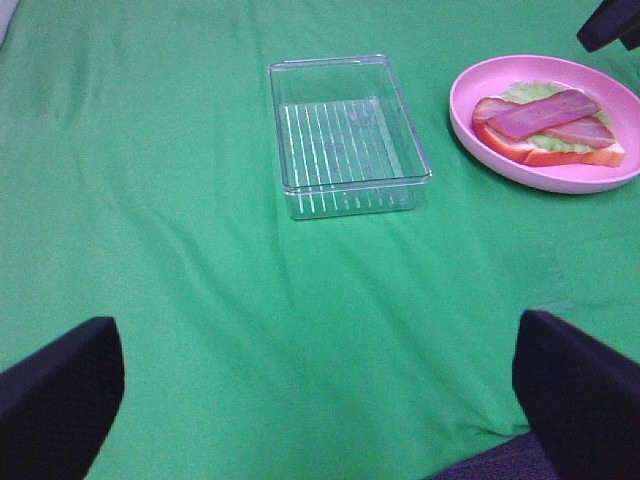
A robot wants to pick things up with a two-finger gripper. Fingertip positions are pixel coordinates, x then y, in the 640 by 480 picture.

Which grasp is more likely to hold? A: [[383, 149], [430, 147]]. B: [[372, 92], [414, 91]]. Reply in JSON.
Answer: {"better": "A", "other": "off_balance"}

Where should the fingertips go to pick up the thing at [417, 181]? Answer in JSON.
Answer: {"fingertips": [[379, 140], [427, 136]]}

